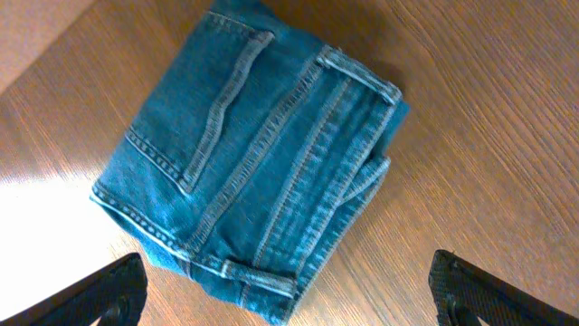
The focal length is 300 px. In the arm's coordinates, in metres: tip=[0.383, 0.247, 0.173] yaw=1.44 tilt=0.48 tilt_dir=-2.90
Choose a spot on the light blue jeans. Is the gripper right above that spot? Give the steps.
Light blue jeans: pixel (238, 184)
Where the gripper would land: (320, 206)
Gap right in the image: about -0.066 m
Gap up in the image: about 0.016 m
Image right, in the arm's axes = (cos(yaw), sin(yaw)) = (cos(1.44), sin(1.44)) = (0.130, 0.991)
Image up, in the arm's axes = (-sin(yaw), cos(yaw)) = (-0.991, 0.130)
Move = gap right * image right + gap up * image up = -0.066 * (0.130, 0.991) + 0.016 * (-0.991, 0.130) = (-0.024, -0.063) m
New position = tip + move = (0.383, 0.247) + (-0.024, -0.063) = (0.359, 0.184) m
Distance to move = sqrt((-0.024)^2 + (-0.063)^2) = 0.067 m
Lined up (within 0.02 m)? 0.067 >= 0.02, so no
